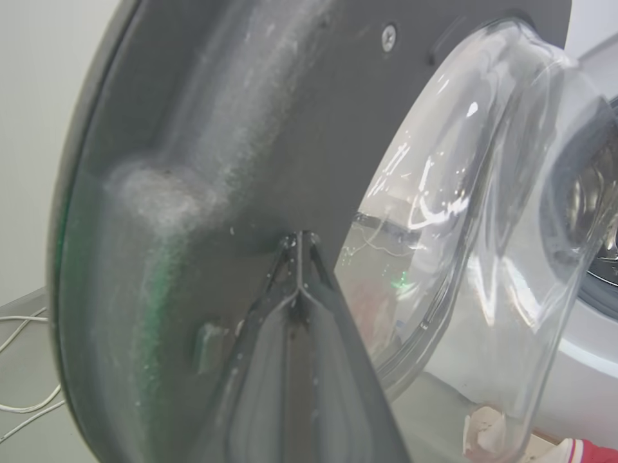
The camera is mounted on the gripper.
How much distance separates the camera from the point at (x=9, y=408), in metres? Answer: Roughly 0.622 m
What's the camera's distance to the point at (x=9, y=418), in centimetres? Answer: Roughly 60.6 cm
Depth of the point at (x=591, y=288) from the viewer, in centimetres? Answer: Roughly 44.4 cm
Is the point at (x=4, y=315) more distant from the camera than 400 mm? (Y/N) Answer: Y
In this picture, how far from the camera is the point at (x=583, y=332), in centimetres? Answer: Roughly 46.8 cm
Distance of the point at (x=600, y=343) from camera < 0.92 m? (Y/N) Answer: Y
